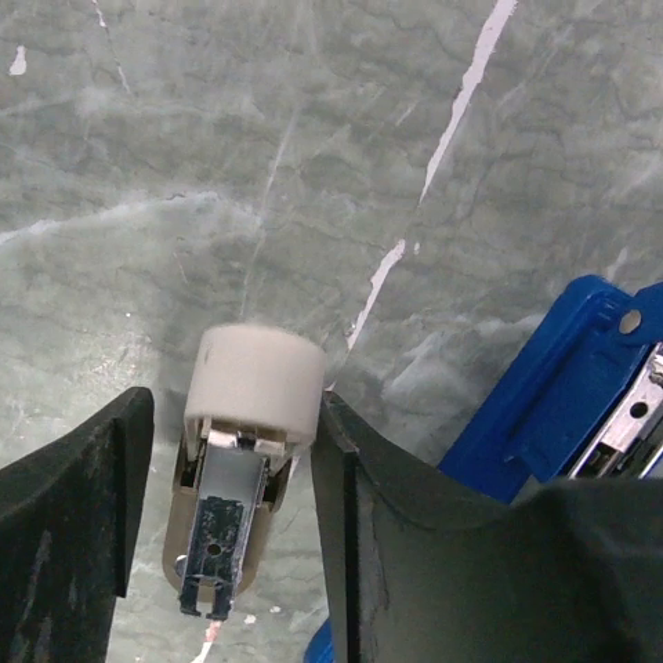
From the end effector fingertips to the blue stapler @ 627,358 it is 9 cm.
